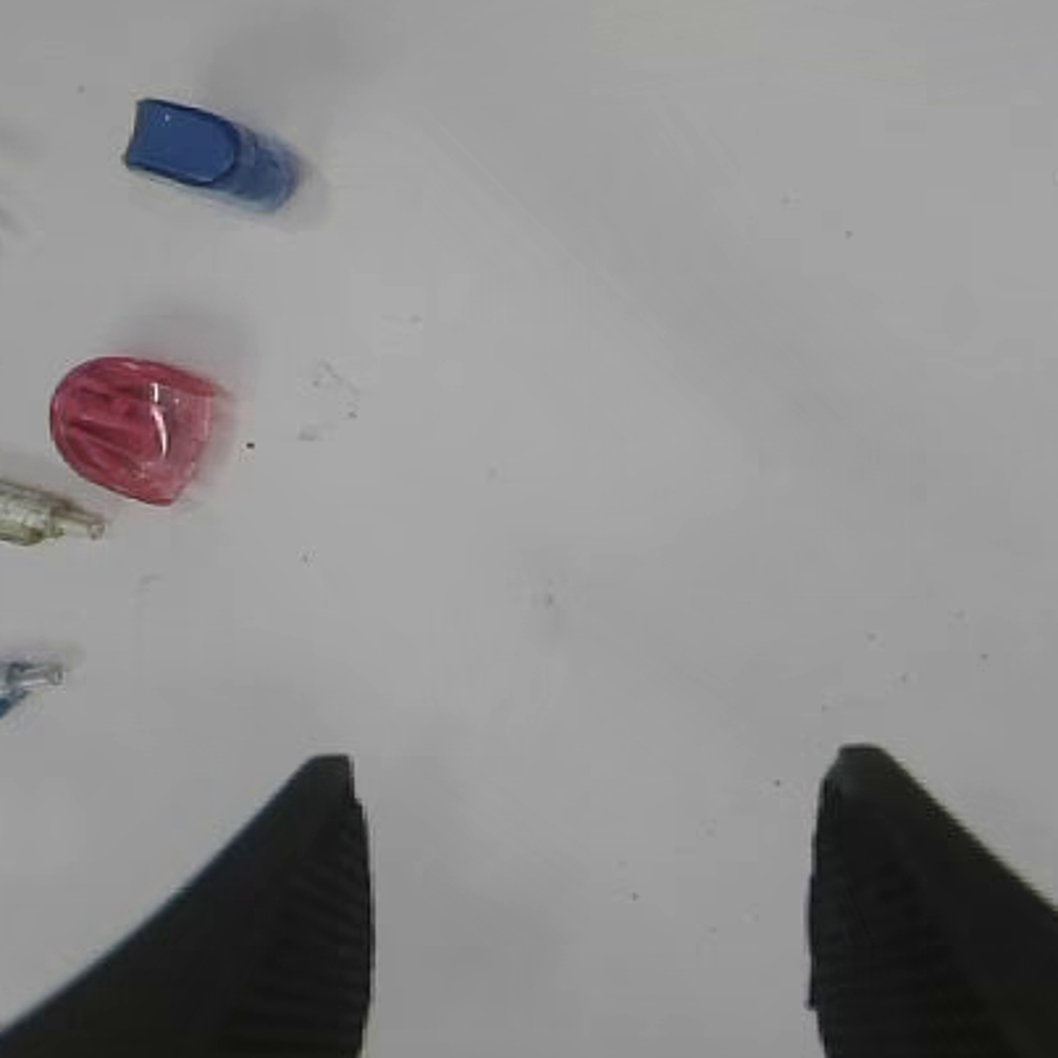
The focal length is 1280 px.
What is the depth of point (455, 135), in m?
0.352
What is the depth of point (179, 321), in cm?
36.5
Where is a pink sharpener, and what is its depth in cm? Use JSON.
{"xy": [127, 416], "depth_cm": 35.3}
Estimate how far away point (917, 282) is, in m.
0.339
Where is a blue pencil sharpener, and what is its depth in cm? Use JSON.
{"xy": [198, 148], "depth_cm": 32.5}
